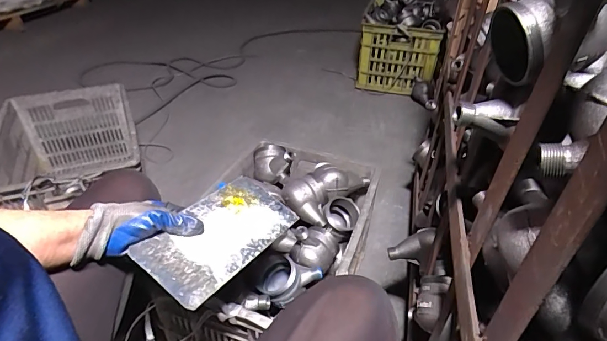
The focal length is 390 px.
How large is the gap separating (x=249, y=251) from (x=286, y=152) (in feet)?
1.175

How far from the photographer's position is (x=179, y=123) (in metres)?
1.543

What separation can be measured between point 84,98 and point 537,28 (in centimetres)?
119.0

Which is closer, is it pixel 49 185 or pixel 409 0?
pixel 49 185

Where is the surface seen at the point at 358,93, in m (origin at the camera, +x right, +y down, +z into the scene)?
(0.251, -0.349, 1.790)

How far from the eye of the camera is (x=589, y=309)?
0.259 meters

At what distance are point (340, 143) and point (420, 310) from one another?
0.913 meters

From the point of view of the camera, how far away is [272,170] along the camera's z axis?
0.893 m

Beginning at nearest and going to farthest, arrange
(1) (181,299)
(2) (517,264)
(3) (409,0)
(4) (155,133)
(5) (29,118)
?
(2) (517,264) → (1) (181,299) → (5) (29,118) → (4) (155,133) → (3) (409,0)

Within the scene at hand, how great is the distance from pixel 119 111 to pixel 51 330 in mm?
1099

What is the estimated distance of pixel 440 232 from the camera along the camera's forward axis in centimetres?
63.6

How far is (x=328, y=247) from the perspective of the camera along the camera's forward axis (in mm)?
770

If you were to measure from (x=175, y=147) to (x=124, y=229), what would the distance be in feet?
3.086

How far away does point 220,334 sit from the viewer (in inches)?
26.79

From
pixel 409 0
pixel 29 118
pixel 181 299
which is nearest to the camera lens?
pixel 181 299

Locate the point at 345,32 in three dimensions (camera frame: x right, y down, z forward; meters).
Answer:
(0.232, -0.756, 2.167)

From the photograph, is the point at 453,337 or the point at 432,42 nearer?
the point at 453,337

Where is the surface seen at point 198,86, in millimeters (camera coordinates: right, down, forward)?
(-460, -368, 1735)

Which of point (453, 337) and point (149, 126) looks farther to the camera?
point (149, 126)

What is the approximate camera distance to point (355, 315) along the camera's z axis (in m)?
0.386

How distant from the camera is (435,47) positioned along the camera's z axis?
1532mm

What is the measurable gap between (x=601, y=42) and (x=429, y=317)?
0.417 m

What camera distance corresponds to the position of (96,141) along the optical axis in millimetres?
1238
